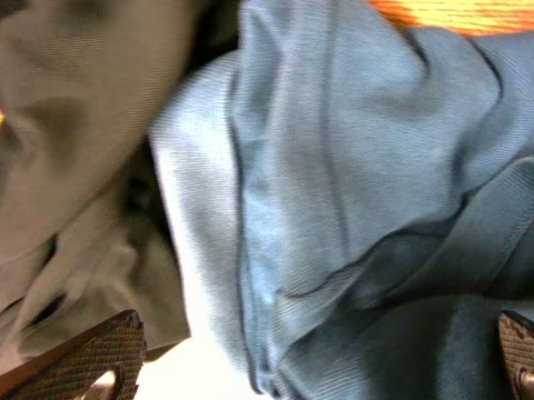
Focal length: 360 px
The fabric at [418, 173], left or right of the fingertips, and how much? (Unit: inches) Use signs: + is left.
-1.4
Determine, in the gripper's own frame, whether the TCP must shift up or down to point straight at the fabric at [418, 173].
up
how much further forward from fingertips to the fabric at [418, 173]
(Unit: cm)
5.0
